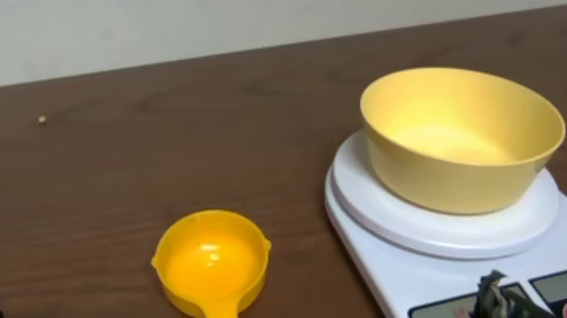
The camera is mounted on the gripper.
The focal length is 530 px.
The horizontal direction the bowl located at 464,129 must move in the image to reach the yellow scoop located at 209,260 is left.
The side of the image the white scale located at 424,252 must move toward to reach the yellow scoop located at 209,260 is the left.
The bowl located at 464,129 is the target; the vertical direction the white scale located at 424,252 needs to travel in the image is up.
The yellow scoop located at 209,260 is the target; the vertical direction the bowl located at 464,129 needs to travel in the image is down.
